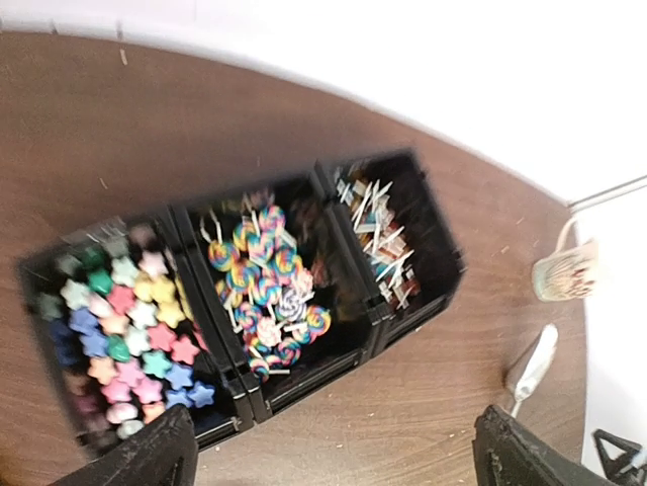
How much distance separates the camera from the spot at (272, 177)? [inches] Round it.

10 inches

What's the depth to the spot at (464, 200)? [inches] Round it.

19 inches

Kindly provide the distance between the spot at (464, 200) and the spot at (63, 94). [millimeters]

535 millimeters

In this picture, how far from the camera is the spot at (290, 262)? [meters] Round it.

0.31 meters

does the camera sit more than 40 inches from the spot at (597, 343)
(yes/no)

no

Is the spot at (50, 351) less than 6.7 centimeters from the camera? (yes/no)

no

